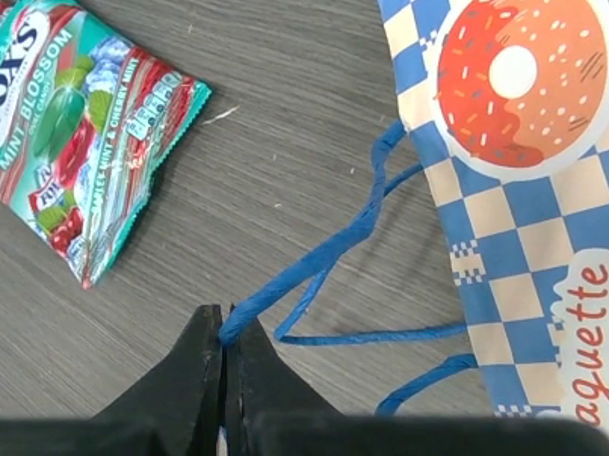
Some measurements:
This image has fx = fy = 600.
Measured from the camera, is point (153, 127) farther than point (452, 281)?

Yes

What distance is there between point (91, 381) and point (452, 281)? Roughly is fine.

Around 23cm.

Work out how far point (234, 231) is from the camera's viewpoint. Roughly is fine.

31cm from the camera.

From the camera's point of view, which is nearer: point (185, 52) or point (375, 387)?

The closer one is point (375, 387).

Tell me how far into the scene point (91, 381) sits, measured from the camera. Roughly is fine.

36cm, roughly.

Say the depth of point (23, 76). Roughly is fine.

About 35cm.

